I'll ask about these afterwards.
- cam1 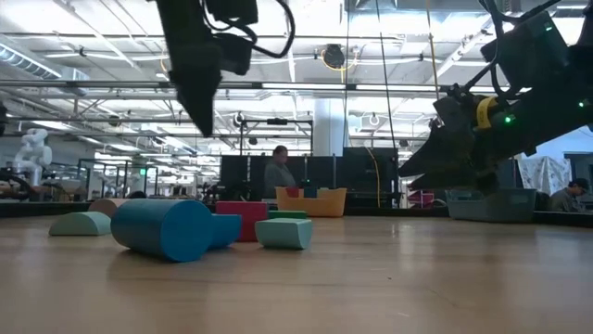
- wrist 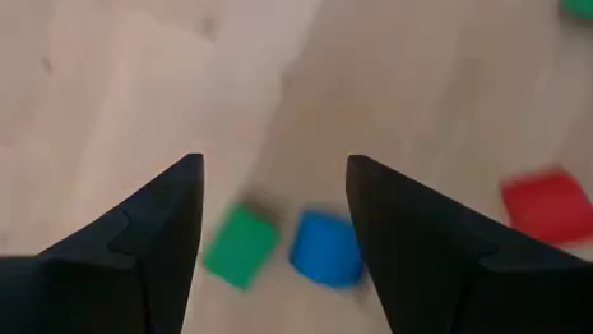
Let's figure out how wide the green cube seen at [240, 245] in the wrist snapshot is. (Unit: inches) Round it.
Roughly 1 inch.

